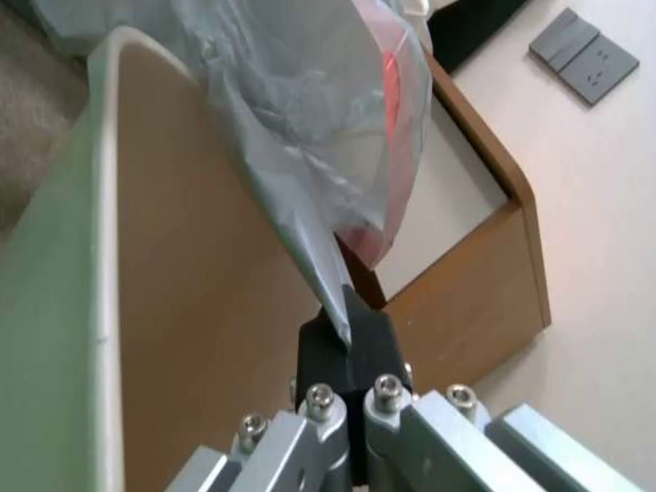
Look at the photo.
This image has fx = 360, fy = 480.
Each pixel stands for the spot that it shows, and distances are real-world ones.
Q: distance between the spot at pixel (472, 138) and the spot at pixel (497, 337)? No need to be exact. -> 0.26m
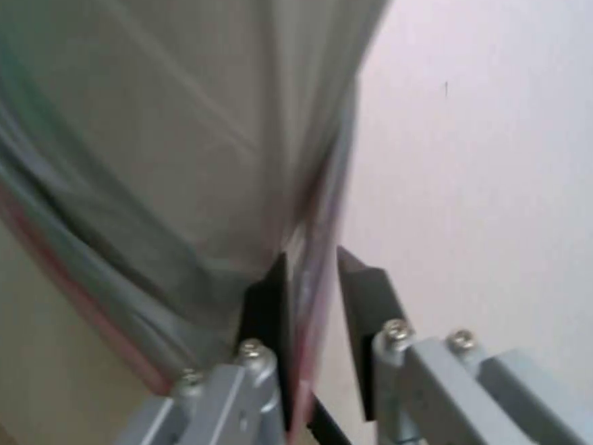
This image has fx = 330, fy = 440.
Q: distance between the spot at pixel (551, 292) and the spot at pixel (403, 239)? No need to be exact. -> 0.23m
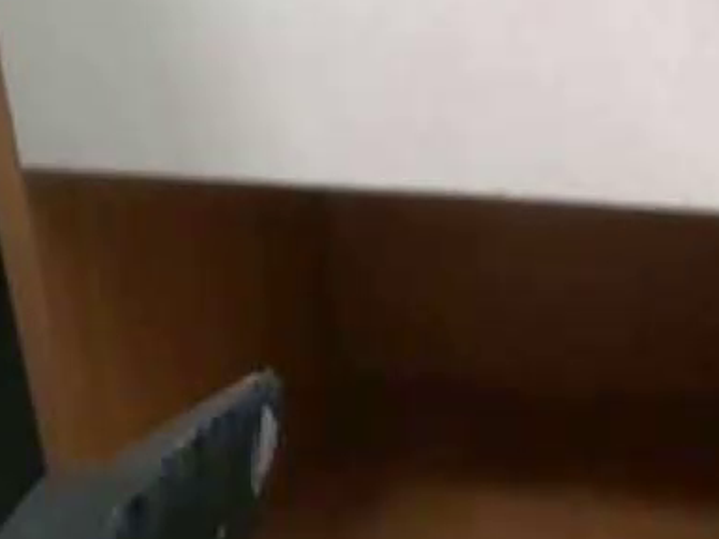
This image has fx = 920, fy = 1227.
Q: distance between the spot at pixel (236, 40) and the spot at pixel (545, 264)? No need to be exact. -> 0.37m
